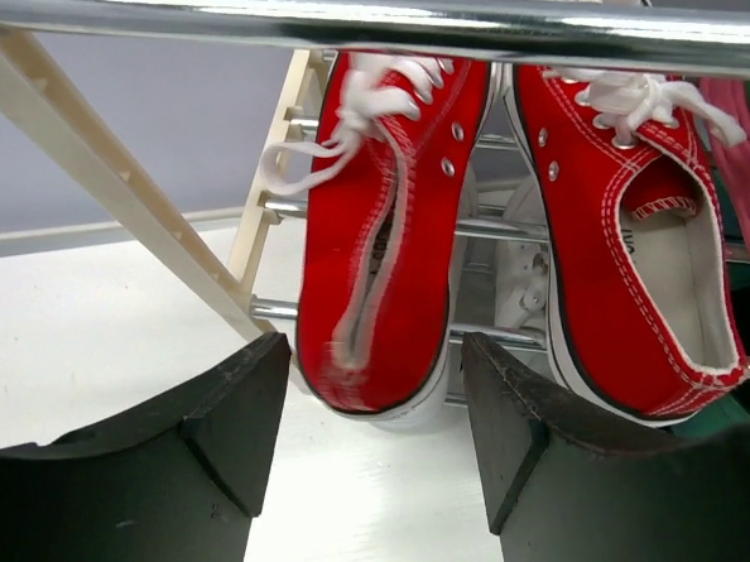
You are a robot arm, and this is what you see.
Flicking between left and right images of a stereo camera here, which would appear to jump more: the silver rod at (695, 42) or the shoe at (644, 342)?

the silver rod

Which side of the image, right or left, is farther from the shoe at (644, 342)?

left

If you set aside whichever of the shoe at (644, 342) and the silver rod at (695, 42) is farther from the camera, is the shoe at (644, 342) what remains?

no

Which of the gripper's sides, right or left, faces away from the silver rod at (695, 42) from the wrist camera's view?

left

